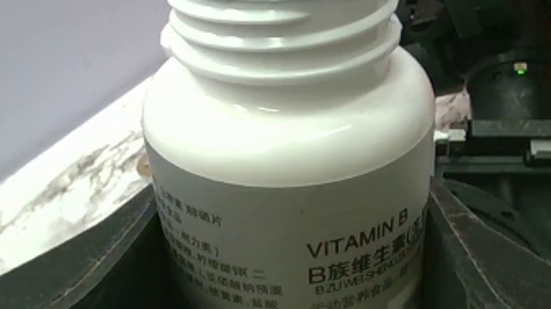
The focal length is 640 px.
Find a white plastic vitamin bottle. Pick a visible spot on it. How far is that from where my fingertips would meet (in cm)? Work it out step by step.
Where the fingertips would meet: at (302, 191), depth: about 14.9 cm
White plastic vitamin bottle: at (290, 111), depth: about 9.2 cm
Forward = object depth - fingertip depth = 9.2 - 14.9 = -5.7 cm
Right of the fingertips: about 0.1 cm
Down from the fingertips: about -1.9 cm
Straight-line distance = sqrt(forward^2 + right^2 + down^2) = sqrt((-5.7)^2 + 0.1^2 + (-1.9)^2) = 6.0 cm
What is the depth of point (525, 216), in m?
0.33
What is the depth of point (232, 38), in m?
0.09
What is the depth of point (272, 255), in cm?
9.8
